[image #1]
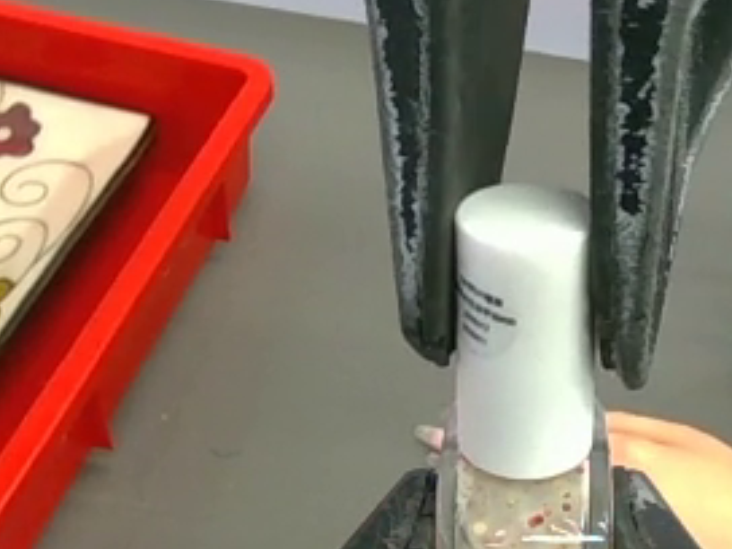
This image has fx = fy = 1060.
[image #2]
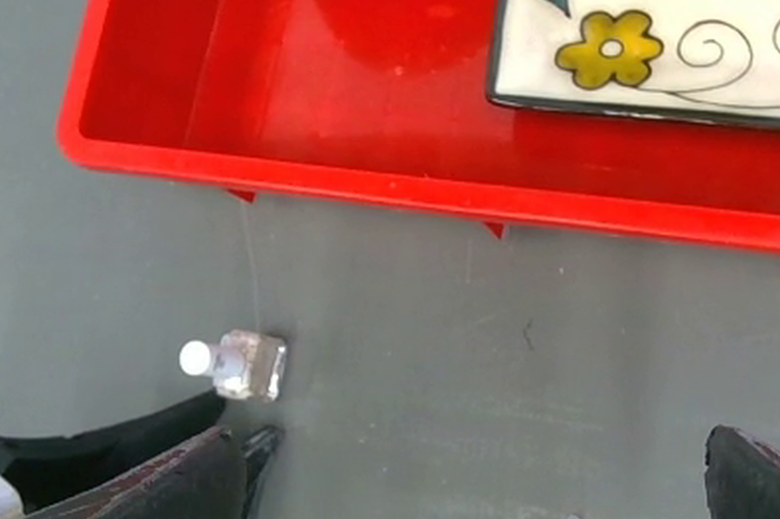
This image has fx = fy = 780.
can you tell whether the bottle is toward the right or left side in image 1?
right
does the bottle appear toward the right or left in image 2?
left
